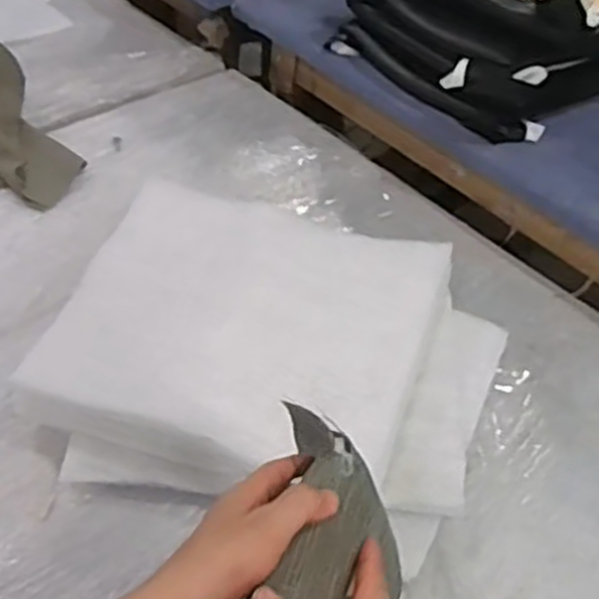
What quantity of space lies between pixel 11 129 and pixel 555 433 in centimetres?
118.4

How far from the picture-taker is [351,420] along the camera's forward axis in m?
0.961

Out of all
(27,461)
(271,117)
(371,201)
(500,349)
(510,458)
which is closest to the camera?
(27,461)

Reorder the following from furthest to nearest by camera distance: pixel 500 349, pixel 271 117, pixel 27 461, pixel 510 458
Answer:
pixel 271 117, pixel 500 349, pixel 510 458, pixel 27 461

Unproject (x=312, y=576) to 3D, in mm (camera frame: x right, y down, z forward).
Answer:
(8, 179, 467)

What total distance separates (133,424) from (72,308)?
20.6cm

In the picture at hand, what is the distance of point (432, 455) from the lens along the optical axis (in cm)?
101.7

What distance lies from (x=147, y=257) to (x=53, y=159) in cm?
49.3

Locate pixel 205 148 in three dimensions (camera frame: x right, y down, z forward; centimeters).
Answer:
(-20.1, -31.6, 154.0)

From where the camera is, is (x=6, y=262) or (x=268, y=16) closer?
(x=6, y=262)

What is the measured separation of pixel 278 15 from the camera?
1792mm

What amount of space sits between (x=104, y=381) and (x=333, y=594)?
0.606m

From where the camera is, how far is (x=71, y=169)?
144.4cm

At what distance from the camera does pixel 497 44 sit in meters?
1.372

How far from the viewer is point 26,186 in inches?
54.82

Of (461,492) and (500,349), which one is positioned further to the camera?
(500,349)

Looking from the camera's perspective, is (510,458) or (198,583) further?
(510,458)

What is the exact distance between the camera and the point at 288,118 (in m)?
1.689

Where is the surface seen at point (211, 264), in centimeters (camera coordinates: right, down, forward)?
(-13.6, -5.3, 110.8)

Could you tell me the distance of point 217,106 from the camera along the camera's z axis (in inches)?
64.77

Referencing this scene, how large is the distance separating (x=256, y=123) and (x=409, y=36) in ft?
1.167

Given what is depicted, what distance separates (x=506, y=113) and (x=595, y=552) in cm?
78.7

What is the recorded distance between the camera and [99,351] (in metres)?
1.007
